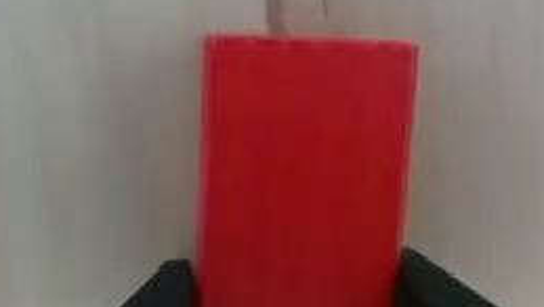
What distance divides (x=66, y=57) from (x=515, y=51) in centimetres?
6.6

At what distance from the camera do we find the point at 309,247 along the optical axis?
3.69 inches

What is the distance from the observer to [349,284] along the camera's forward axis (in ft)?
0.311

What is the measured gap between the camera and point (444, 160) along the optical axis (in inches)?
4.13

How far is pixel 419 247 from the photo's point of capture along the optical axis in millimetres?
107

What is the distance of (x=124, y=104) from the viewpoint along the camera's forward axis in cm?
10.0

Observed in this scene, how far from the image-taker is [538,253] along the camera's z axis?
4.28 inches

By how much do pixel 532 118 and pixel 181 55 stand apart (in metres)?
0.053

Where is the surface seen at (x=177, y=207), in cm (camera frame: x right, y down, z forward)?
(-1.5, 0.8, 10.3)

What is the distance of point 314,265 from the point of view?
0.094 m

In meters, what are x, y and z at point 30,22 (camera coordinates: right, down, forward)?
(-0.035, -0.019, 0.097)

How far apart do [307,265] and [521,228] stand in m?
0.036

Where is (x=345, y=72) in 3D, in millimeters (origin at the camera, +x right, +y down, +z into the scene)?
(9, -11, 92)

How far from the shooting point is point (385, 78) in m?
0.092

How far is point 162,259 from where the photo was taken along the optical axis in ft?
0.342

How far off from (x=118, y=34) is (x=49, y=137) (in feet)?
0.061

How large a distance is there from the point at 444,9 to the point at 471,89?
1.2 cm
